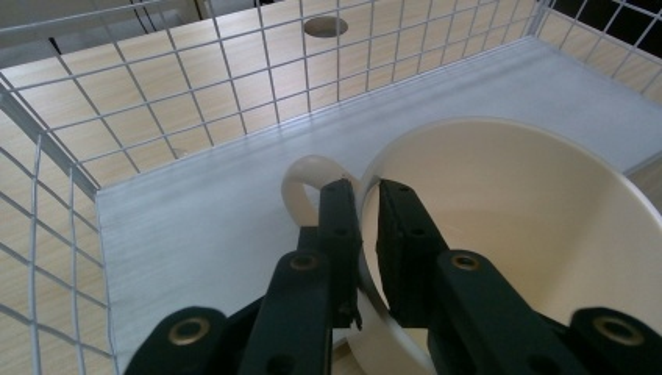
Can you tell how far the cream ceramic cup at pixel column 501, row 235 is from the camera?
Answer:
17.6 cm.
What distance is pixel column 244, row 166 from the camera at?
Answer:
22.6 cm.
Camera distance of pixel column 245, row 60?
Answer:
32.9 cm.
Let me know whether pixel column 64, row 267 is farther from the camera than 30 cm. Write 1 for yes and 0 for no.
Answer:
0
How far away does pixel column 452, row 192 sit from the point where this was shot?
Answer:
17.4 cm.
